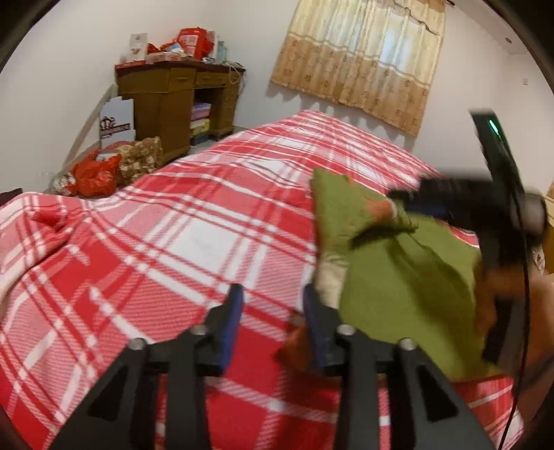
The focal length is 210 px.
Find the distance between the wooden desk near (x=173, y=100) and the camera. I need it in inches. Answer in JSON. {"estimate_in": 43.1}
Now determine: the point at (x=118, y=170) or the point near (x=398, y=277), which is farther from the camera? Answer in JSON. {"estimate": "point at (x=118, y=170)"}
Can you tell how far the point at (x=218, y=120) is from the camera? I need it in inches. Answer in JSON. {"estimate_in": 70.2}
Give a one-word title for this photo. Bedroom
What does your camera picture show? A green cloth lies partly folded on a bed with a red and white checked cover, with dark gripper parts in the foreground and a wooden desk and curtained window behind.
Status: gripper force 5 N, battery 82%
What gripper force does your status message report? 5 N
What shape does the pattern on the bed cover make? Its crossing pale lines make squares or rectangles.
